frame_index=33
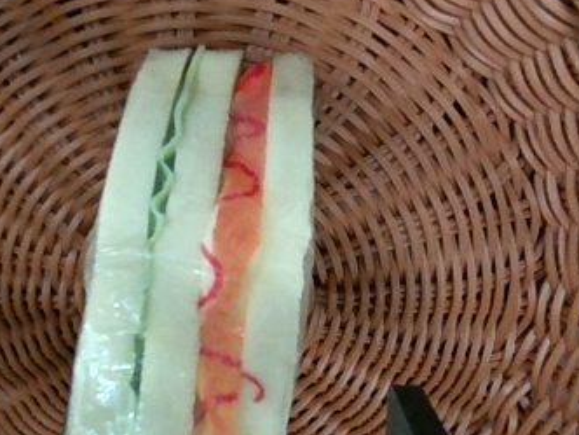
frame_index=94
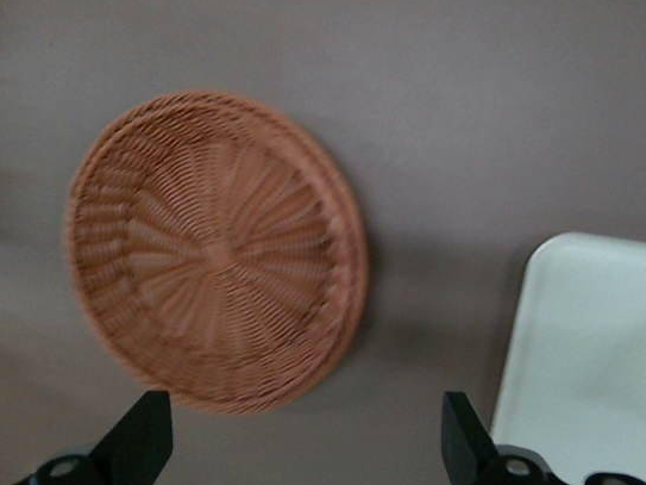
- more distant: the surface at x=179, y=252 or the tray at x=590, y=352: the surface at x=179, y=252
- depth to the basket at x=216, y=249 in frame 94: 457 mm
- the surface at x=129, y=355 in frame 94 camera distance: 460 mm
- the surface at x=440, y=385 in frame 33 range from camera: 239 mm
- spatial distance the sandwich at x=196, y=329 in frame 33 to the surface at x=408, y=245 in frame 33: 94 mm
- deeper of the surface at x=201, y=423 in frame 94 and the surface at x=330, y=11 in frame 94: the surface at x=201, y=423 in frame 94
